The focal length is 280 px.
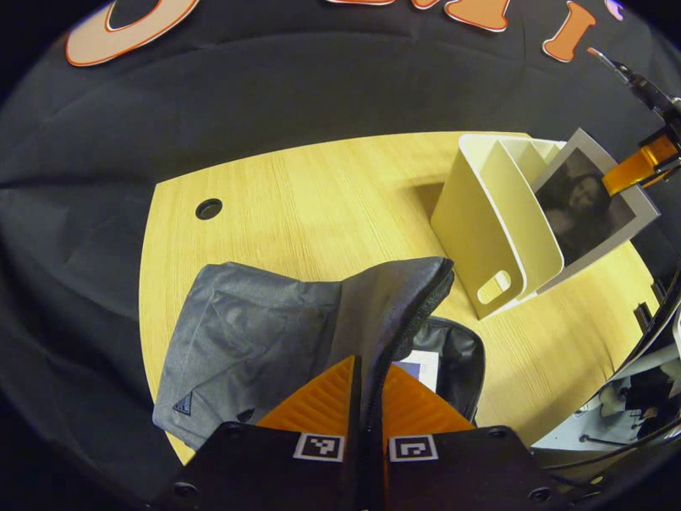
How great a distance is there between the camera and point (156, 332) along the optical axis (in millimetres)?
342

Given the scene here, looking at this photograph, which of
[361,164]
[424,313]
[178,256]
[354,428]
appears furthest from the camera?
[361,164]

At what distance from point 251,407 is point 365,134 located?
2.067 feet

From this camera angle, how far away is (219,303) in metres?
0.343

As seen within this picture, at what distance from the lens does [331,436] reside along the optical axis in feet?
0.220

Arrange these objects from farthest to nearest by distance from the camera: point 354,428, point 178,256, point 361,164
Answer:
point 361,164
point 178,256
point 354,428

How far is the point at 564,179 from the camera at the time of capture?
0.888ft

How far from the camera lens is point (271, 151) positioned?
1.766 feet

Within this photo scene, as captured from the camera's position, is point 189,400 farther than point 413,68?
No

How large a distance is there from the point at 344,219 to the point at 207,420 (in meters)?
0.411

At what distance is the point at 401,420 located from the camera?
0.262 ft

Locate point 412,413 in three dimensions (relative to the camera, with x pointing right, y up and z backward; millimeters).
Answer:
(26, -68, -84)

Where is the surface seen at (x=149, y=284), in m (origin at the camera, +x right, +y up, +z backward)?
(-0.335, -0.057, -0.384)

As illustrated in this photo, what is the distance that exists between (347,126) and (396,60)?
203 millimetres

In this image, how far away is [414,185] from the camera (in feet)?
1.667

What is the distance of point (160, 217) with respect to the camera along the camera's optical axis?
1.512 ft

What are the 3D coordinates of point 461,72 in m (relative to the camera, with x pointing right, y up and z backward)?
(0.245, 0.445, -0.404)

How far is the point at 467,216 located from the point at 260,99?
16.34 inches

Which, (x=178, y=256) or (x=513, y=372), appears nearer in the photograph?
(x=513, y=372)

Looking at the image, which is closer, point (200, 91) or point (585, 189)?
point (585, 189)

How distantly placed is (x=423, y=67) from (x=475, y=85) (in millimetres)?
163

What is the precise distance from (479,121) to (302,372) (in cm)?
77.7

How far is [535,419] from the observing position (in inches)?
10.64
